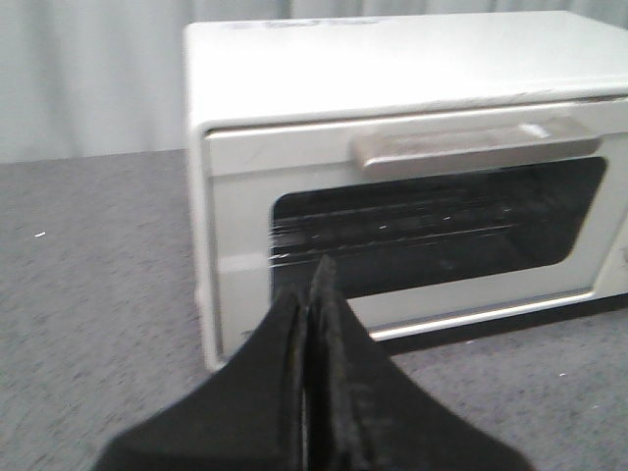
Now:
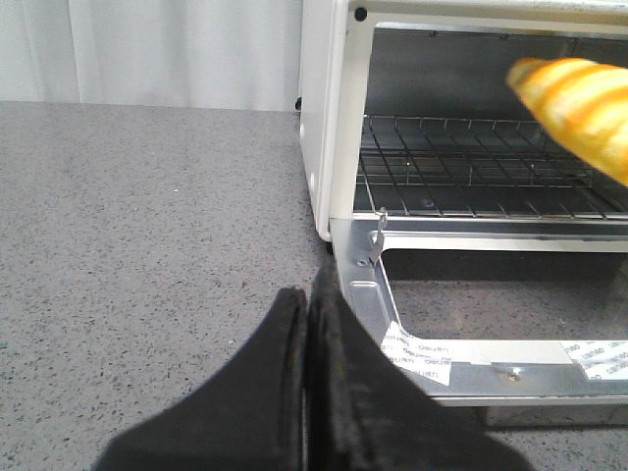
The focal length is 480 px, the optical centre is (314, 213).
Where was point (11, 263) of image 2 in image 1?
out of view
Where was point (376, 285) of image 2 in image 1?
hidden
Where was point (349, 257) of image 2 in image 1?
hidden
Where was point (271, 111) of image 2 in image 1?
[173, 150]
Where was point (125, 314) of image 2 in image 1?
out of view
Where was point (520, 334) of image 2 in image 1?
hidden
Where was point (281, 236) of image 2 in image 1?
[174, 349]
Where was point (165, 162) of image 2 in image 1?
[41, 248]
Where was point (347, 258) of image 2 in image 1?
hidden
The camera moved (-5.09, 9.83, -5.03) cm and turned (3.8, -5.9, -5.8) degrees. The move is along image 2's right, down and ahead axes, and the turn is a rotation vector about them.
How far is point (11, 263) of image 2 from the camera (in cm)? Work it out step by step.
In image 1: out of view, so can't triangulate
Depth ≈ 36.6 cm
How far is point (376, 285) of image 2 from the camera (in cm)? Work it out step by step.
In image 1: hidden, so can't triangulate
Depth ≈ 30.6 cm
